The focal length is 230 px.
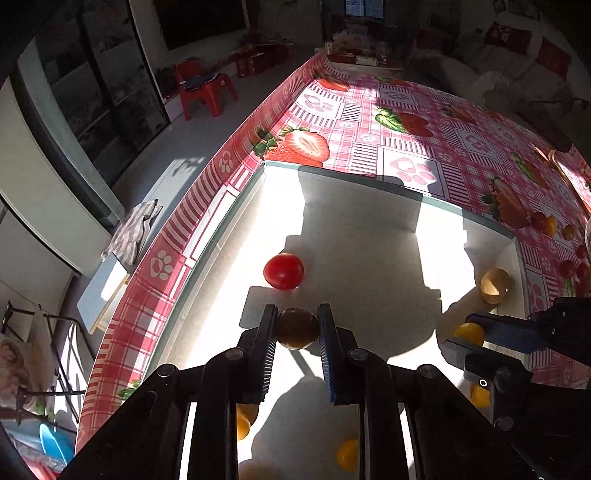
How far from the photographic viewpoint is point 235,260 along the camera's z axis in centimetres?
14.6

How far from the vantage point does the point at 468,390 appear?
0.305 feet

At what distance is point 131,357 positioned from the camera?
99 millimetres

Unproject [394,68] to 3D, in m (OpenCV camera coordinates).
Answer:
(0.682, -1.301, 1.114)

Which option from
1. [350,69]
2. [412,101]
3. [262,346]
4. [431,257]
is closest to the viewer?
[262,346]

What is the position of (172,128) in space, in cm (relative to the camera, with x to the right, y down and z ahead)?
(-105.2, -104.1, 149.9)

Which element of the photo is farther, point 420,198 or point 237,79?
point 237,79

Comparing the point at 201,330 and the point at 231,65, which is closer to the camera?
the point at 201,330

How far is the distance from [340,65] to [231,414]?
1.735 meters

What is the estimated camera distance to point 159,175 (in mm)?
1157

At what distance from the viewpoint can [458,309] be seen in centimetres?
12.2

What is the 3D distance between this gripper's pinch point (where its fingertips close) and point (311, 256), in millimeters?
38

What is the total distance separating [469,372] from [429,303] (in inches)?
2.23

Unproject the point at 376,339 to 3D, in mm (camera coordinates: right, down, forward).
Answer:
(45, 50, 119)

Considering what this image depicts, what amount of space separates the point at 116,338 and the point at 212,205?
0.113 metres

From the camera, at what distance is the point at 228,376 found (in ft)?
0.209

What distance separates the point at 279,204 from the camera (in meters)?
0.167

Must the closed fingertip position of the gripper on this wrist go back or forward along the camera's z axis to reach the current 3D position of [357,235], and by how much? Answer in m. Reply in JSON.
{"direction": "forward", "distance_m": 0.025}

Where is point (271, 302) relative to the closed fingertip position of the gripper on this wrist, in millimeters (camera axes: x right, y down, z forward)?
(-15, -5, 3)

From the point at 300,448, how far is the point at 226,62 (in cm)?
307.7

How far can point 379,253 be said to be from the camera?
0.147 meters

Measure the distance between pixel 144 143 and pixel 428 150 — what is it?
1851 mm

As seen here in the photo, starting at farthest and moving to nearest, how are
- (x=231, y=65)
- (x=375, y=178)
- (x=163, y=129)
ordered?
(x=231, y=65) → (x=163, y=129) → (x=375, y=178)

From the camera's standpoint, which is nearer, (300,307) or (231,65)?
(300,307)

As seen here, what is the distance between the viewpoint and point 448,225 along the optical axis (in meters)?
0.136

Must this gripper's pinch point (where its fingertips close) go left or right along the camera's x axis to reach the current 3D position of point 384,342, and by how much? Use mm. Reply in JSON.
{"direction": "right", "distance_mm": 50}

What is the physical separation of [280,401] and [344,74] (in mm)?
542
